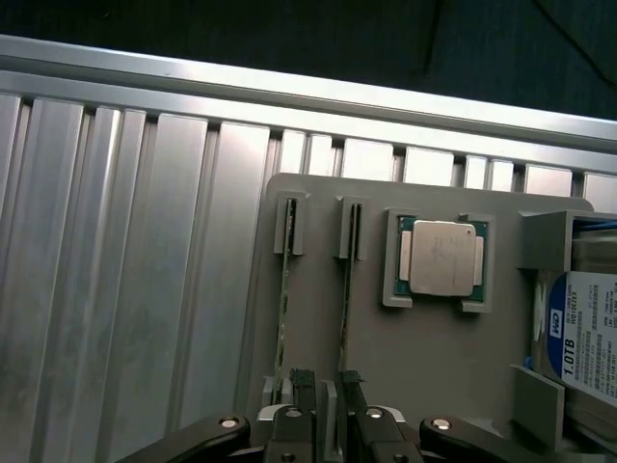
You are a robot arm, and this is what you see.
**Question:** Determine whether the grey holder seen at (318, 208) is positioned at a distance of less than 20 inches from the camera. True or false?
**Answer:** True.

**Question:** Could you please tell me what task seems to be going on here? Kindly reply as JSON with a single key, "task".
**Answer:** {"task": "handling computer parts held in a grey tray"}

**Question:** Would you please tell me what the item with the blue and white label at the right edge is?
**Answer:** A WD hard drive

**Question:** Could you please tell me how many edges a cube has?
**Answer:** A cube has twelve edges.

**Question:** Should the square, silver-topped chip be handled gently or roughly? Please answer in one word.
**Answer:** Gently

**Question:** camera to the surface at (106, 271) distance pls
Report lengths in inches.
**Answer:** ~9.3 inches.

**Question:** Now determine: the processor seen at (442, 258) or the surface at (398, 71), which is farther from the camera?
**Answer:** The surface at (398, 71).

